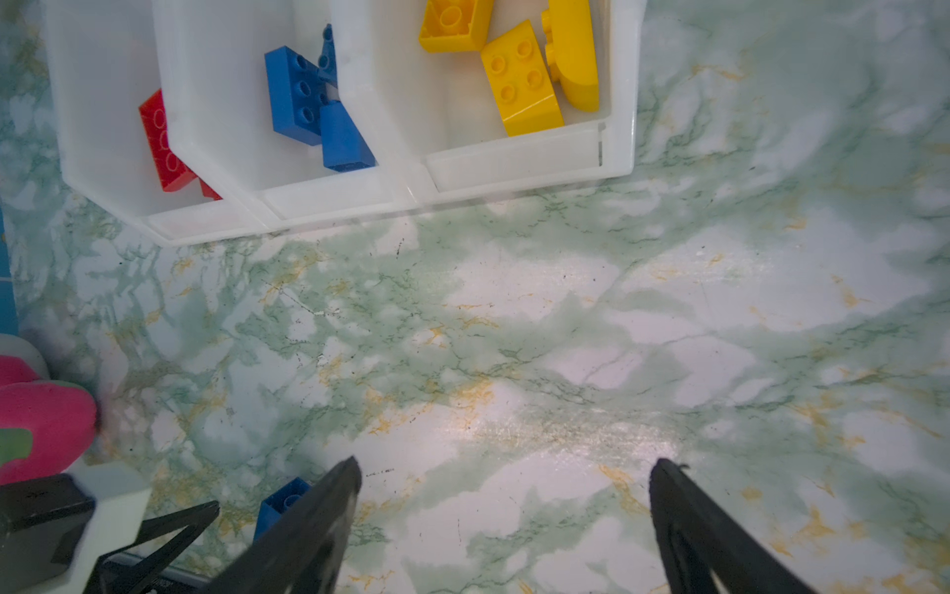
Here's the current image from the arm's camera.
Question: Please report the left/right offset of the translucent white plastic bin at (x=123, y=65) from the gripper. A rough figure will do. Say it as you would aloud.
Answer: left by eleven inches

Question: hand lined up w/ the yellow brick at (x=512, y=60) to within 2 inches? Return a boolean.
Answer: false

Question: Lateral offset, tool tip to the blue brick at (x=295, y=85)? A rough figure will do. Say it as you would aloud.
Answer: left by five inches

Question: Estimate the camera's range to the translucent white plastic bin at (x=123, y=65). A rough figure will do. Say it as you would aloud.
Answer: ten inches

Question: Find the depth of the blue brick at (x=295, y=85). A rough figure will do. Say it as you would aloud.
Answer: nine inches

